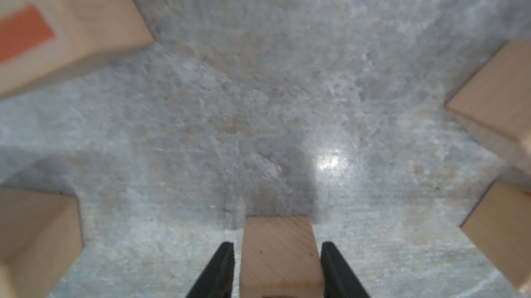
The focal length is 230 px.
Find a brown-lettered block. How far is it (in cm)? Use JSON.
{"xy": [282, 276], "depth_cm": 7.8}
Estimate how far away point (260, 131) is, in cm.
8.9
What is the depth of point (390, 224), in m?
0.110
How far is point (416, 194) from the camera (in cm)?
10.4
